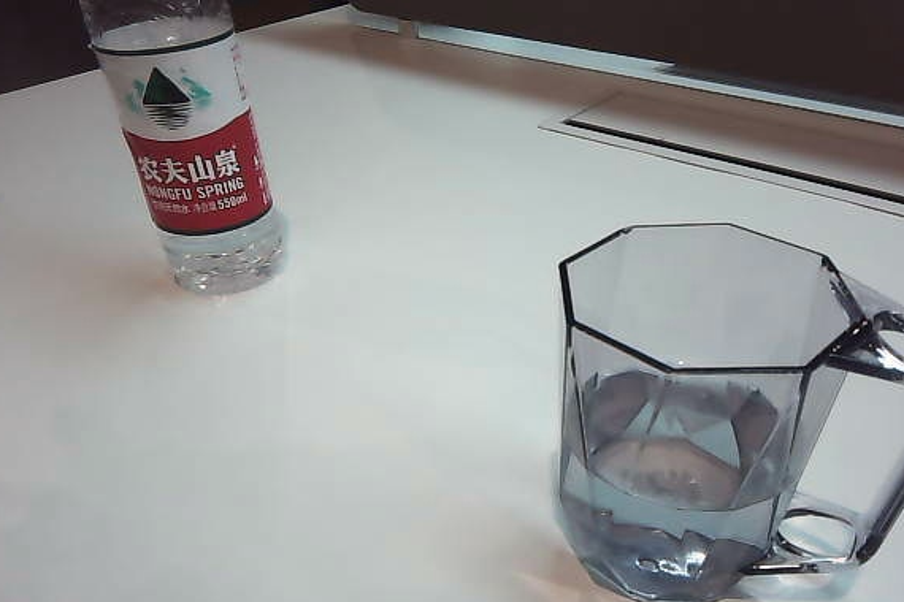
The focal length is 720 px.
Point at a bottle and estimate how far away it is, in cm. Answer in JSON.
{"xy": [192, 143], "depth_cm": 35.2}
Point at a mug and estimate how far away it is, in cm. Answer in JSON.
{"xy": [700, 412], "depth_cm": 18.4}
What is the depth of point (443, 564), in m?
0.257
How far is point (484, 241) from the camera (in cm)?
44.5
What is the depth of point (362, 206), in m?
0.489
